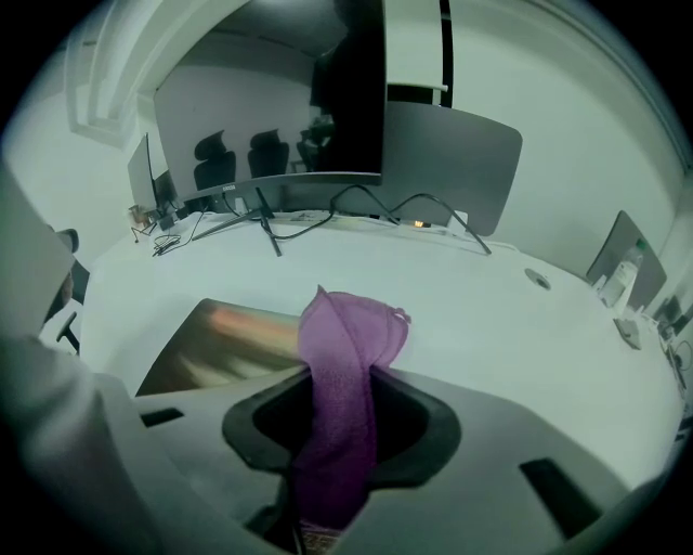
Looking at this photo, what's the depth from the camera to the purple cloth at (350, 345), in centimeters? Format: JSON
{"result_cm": 9.6}

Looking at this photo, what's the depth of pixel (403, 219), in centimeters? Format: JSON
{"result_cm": 34.3}

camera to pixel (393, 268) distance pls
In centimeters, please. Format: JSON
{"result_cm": 22.4}

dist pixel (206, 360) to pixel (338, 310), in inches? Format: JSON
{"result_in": 5.4}

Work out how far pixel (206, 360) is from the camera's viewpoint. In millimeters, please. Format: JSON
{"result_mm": 117}

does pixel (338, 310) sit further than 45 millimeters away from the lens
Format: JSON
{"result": true}

